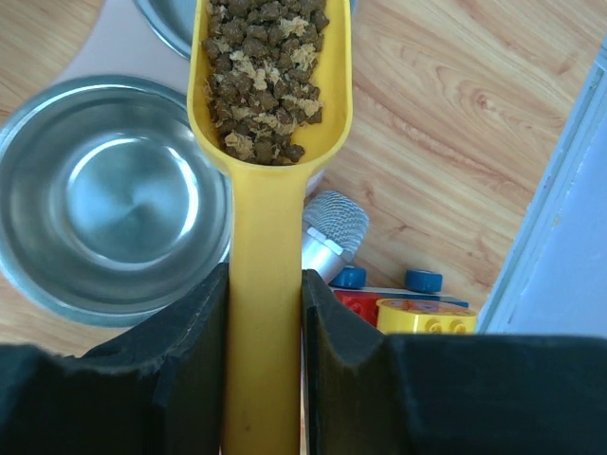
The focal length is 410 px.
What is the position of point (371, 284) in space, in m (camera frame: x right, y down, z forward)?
(0.052, 0.044, 0.317)

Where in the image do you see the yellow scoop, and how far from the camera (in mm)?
[269,198], 125 mm

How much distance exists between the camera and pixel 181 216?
0.841 feet

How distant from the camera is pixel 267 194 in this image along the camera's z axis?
0.409 feet

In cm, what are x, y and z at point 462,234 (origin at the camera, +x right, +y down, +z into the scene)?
(13.0, 0.6, 34.0)

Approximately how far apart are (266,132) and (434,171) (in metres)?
0.208

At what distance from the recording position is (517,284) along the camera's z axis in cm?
39.6

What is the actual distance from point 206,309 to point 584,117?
0.425 metres

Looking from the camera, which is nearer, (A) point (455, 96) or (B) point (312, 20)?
(B) point (312, 20)

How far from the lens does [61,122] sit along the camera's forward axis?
0.211 m

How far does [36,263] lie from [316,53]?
0.180 m

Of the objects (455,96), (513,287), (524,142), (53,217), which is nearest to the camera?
(53,217)

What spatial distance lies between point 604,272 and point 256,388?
368 millimetres

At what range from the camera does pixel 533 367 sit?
0.033 meters

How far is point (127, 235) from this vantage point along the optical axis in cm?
25.0

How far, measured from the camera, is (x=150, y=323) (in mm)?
91

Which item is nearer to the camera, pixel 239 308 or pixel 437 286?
pixel 239 308

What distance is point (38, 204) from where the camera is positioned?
220 mm
